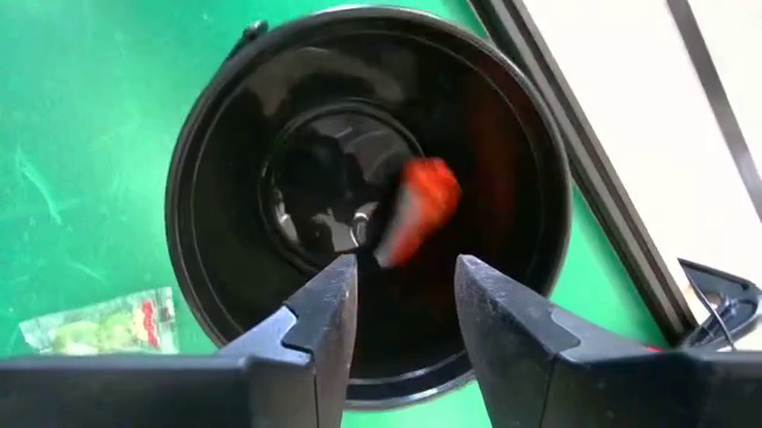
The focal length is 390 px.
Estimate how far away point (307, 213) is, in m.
0.239
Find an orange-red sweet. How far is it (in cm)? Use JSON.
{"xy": [419, 208], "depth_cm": 22.5}
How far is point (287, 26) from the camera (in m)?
0.122
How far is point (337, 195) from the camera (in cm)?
24.2
